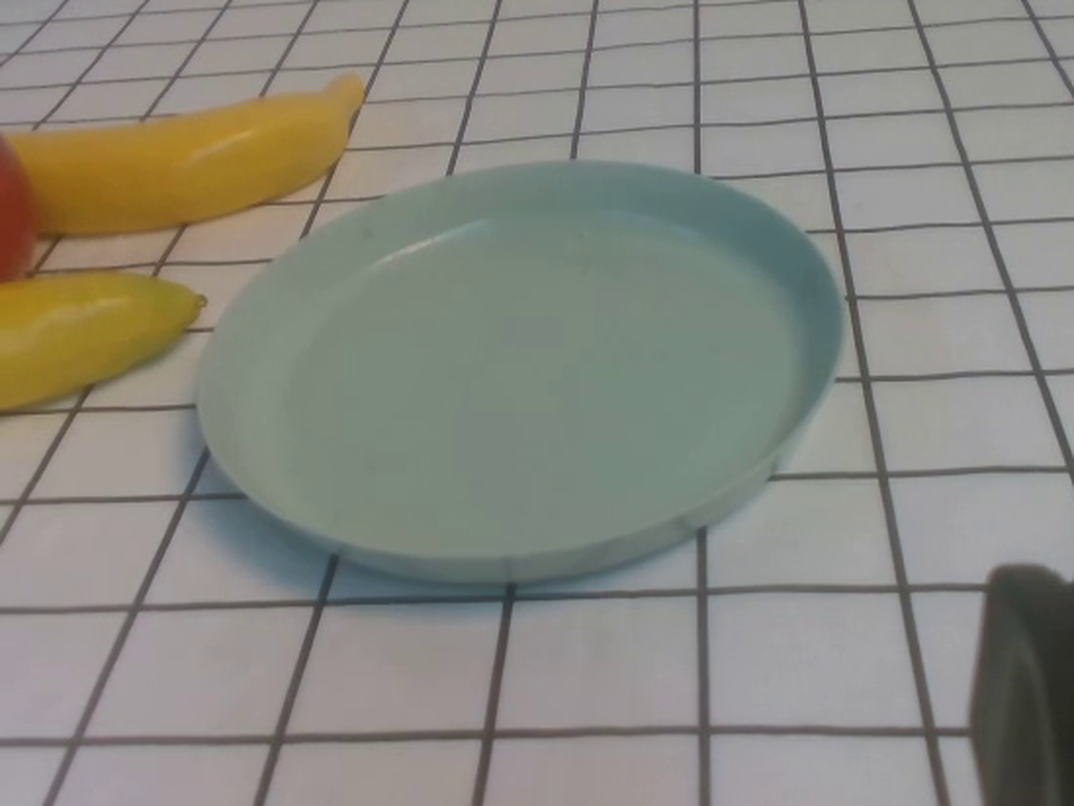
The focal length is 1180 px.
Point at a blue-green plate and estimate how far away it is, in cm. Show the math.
Location: (519, 360)
Endpoints: (199, 423), (843, 324)
Span in the image = √((843 − 199)² + (423 − 324)²) = 652 px
True span ≈ 18.8 cm
Distance = focal length × true span ÷ span in the image = 1180 × 18.8 ÷ 652 = 34.0 cm
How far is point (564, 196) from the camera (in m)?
0.437
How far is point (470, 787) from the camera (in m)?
0.262
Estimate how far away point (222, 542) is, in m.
0.328
